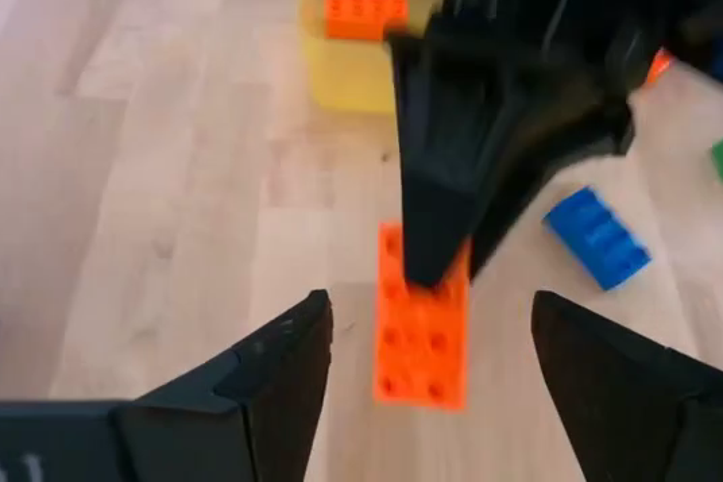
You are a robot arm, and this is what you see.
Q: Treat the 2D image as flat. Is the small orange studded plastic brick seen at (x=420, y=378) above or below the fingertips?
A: Below.
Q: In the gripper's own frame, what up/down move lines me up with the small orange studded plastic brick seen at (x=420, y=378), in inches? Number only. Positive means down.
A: 1
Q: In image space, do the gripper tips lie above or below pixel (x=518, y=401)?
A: Above.
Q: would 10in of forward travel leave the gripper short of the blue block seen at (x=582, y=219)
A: No.
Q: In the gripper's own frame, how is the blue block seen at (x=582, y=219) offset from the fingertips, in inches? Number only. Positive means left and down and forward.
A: [-4, 1, 7]
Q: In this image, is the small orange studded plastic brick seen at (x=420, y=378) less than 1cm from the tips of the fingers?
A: No.
